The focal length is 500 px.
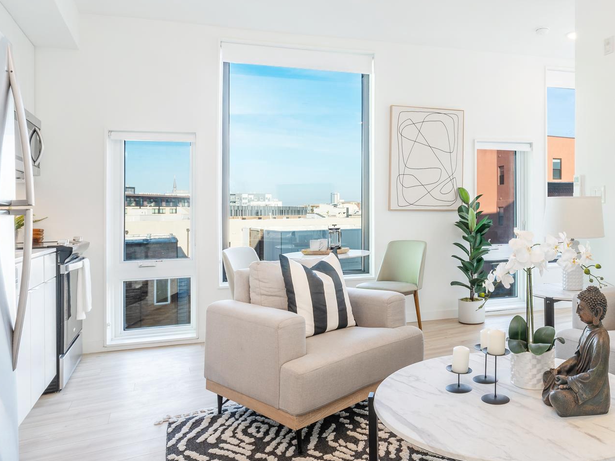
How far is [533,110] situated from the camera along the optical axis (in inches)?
210

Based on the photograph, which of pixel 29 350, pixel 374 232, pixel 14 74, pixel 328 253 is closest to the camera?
pixel 14 74

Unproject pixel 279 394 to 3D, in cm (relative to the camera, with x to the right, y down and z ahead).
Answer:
(-12, 76, 243)

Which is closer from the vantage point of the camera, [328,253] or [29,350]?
[29,350]

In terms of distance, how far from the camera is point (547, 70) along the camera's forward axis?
5316mm

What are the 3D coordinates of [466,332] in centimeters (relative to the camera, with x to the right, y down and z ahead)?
(151, 96, 463)

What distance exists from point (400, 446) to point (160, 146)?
3.43 m

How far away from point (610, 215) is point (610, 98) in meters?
0.84

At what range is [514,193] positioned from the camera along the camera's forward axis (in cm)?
557

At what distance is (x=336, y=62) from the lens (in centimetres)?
492

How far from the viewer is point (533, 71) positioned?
5305 millimetres

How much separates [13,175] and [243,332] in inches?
49.0

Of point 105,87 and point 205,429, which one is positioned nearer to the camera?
point 205,429

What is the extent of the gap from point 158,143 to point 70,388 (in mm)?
2166

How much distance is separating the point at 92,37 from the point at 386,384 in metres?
3.95

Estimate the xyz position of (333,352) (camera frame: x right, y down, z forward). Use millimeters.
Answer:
(139, 602, 2535)

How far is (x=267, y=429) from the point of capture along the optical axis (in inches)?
107

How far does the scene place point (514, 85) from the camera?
17.3 ft

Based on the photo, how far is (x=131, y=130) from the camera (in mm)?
4562

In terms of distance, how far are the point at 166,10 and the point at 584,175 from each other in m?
3.70

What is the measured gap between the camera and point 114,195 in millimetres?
4667

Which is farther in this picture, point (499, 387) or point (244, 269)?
point (244, 269)

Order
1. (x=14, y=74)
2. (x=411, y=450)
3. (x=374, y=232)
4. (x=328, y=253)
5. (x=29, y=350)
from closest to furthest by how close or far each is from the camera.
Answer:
1. (x=14, y=74)
2. (x=411, y=450)
3. (x=29, y=350)
4. (x=328, y=253)
5. (x=374, y=232)
